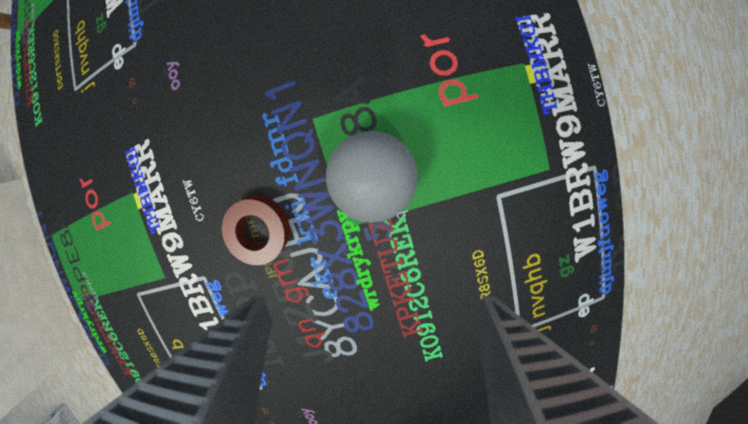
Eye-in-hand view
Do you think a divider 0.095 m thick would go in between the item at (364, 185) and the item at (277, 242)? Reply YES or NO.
NO
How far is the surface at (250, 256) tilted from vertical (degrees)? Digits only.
90
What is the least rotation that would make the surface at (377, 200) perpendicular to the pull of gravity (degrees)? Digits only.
22
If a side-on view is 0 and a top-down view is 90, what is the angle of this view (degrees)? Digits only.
77
